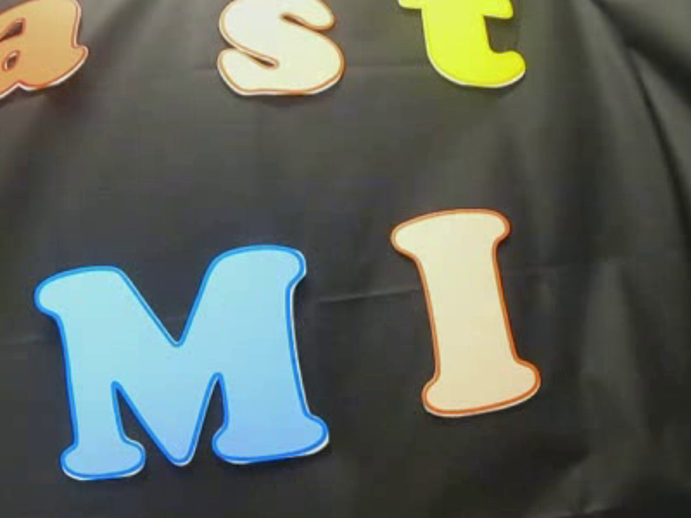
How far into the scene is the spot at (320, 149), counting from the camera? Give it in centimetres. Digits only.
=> 74.1
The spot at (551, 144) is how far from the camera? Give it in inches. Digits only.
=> 31.4
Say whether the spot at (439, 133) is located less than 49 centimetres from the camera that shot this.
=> no
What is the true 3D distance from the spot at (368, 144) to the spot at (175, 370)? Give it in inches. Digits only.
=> 16.7
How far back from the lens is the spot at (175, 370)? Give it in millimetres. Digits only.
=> 634
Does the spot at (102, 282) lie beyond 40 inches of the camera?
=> no
